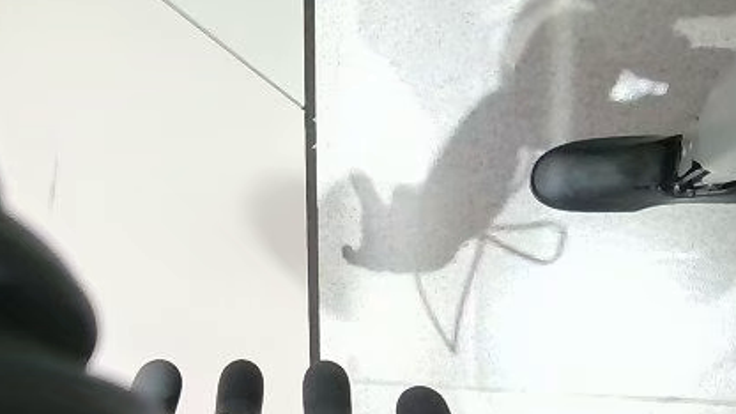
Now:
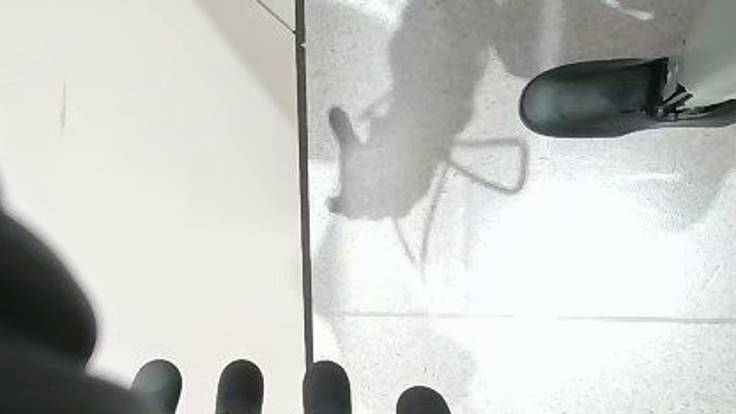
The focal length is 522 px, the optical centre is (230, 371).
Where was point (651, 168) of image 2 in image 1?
[671, 244]
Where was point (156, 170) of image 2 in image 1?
[152, 237]
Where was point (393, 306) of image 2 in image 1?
[404, 376]
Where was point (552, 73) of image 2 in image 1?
[564, 149]
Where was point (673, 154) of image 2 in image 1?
[693, 231]
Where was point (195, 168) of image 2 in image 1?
[194, 236]
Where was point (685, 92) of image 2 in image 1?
[701, 169]
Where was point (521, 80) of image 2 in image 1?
[531, 156]
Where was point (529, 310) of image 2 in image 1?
[547, 385]
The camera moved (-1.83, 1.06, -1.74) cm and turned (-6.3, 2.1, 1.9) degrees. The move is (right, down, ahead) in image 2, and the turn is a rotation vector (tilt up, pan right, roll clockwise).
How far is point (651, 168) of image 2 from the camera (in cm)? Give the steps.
Same point in image 1: (671, 244)
Lens distortion: small
Without the rotation = (671, 244) rotated by (6.3, -2.1, -1.9) degrees = (648, 172)
Disparity in y = 172 - 168 = 4 px, too small to triangulate
Depth by eye ≈ 51.3 cm
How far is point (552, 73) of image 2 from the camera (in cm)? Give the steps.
Same point in image 1: (564, 149)
Lens distortion: small
Without the rotation = (564, 149) rotated by (6.3, -2.1, -1.9) degrees = (547, 72)
Disparity in x = 547 - 552 = -5 px, too small to triangulate
Depth by eye ≈ 51.3 cm
